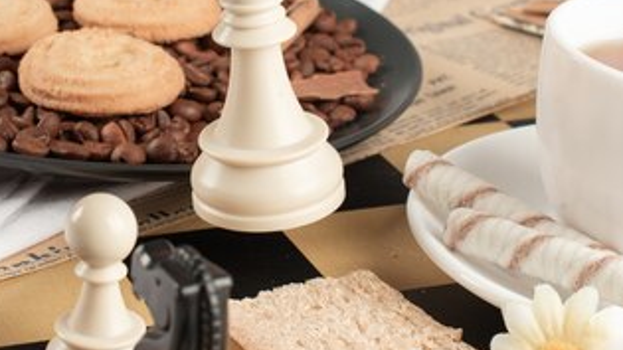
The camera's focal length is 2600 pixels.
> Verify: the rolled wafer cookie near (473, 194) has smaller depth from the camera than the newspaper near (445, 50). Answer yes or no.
yes
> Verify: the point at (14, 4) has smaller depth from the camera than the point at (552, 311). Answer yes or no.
no
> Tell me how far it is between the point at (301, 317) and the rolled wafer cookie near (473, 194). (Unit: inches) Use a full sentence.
Measured in 3D, the distance from the point at (301, 317) to the rolled wafer cookie near (473, 194) is 2.3 inches.
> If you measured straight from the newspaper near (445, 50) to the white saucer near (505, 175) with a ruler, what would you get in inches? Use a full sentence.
The straight-line distance between the newspaper near (445, 50) and the white saucer near (505, 175) is 6.8 inches.
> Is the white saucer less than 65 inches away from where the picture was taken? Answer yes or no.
yes
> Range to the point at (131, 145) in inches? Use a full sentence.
The camera is separated from the point at (131, 145) by 27.8 inches.
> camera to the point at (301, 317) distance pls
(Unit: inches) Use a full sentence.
Relative to the camera, the point at (301, 317) sits at a depth of 26.0 inches.
